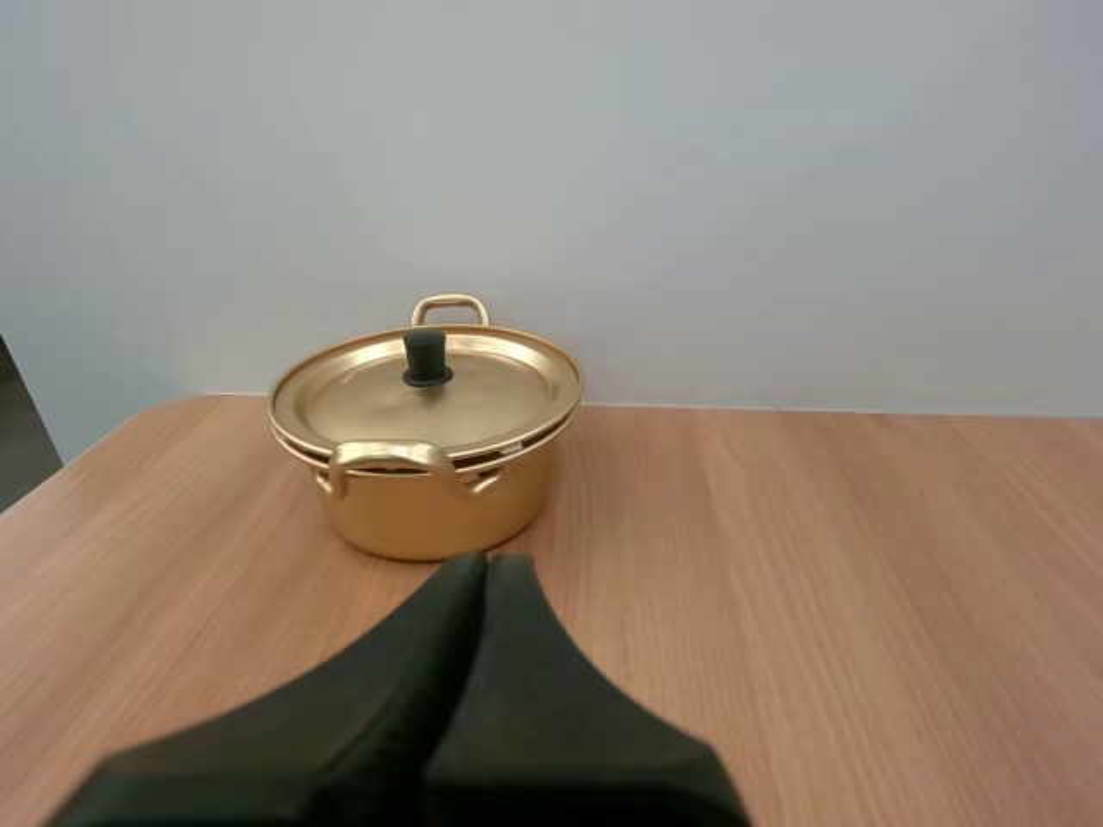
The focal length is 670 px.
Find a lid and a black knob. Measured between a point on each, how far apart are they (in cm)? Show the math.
Lid: at (469, 388), depth ≈ 36.5 cm
Black knob: at (426, 371), depth ≈ 36.3 cm
Offset in the image plane ≈ 2.5 cm
Depth offset = 36.5 - 36.3 = 0.2 cm
Total distance = √(offset in the image plane² + depth offset²) = √(2.5² + 0.2²) = 2.5 cm
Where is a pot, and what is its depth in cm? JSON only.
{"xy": [423, 429], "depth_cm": 32.2}
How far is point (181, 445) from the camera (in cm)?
46.4
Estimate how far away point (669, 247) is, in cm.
44.8
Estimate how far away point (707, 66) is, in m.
0.392
